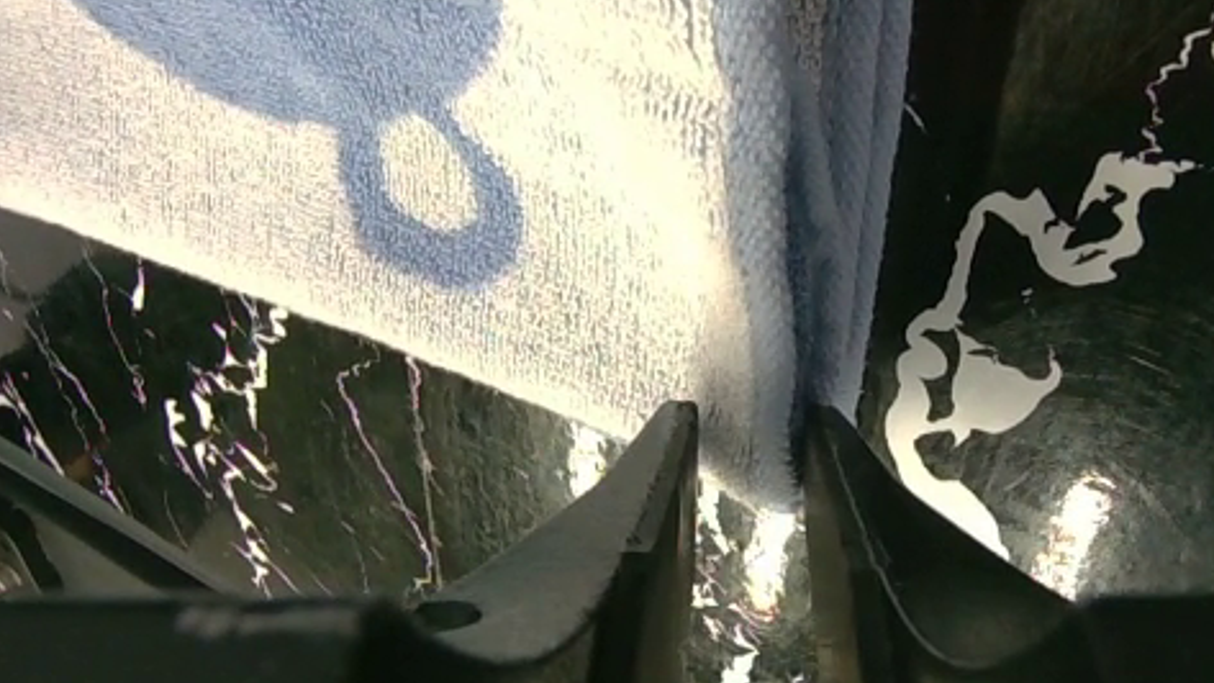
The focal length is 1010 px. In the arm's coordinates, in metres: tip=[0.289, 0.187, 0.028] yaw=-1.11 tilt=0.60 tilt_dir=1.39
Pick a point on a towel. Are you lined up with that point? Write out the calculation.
Towel: at (450, 14)
Going straight down, the gripper lands at: (747, 427)
Gap right in the image ≈ -0.043 m
Gap up in the image ≈ 0.057 m
Image right, in the arm's axes = (cos(yaw), sin(yaw)) = (cos(-1.11), sin(-1.11)) = (0.445, -0.896)
Image up, in the arm's axes = (-sin(yaw), cos(yaw)) = (0.896, 0.445)
Move = gap right × image right + gap up × image up = -0.043 × (0.445, -0.896) + 0.057 × (0.896, 0.445) = (0.032, 0.064) m
Target = tip + move = (0.289, 0.187) + (0.032, 0.064) = (0.321, 0.251) m
Distance to move = √(0.032² + 0.064²) = 0.072 m
Lined up (within 0.02 m)? 0.072 ≥ 0.02, so no
